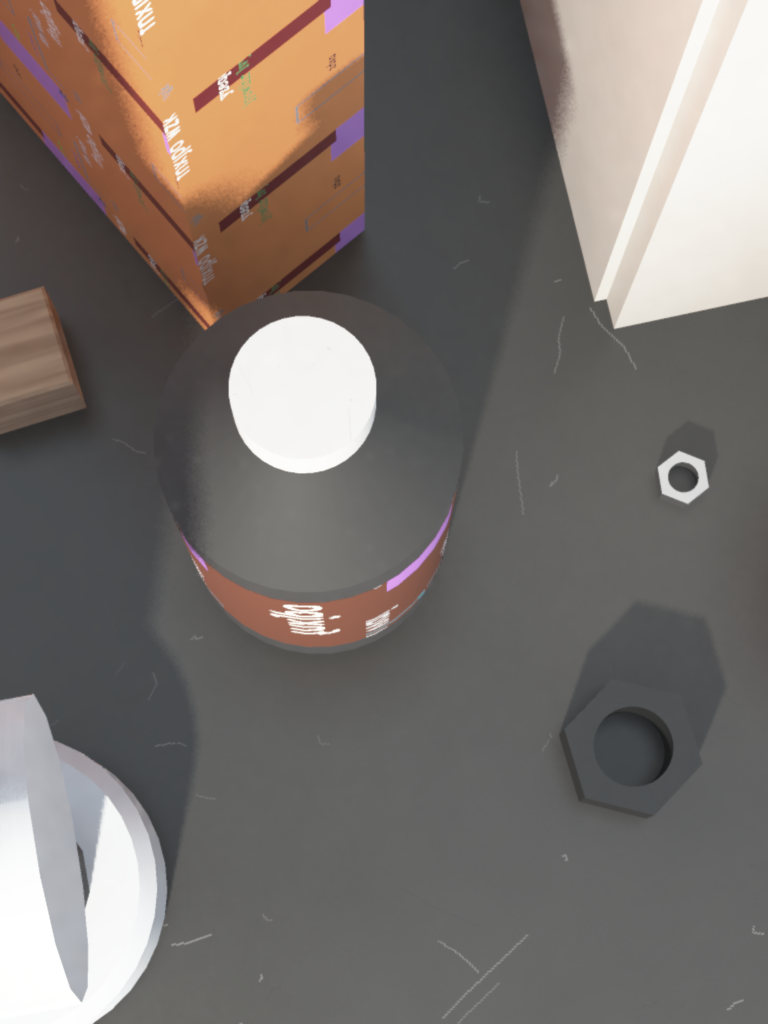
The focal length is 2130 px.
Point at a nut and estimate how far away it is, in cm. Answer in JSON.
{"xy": [689, 465], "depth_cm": 58.3}
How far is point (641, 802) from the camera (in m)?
0.553
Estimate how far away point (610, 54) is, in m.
0.502
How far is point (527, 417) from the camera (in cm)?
59.1
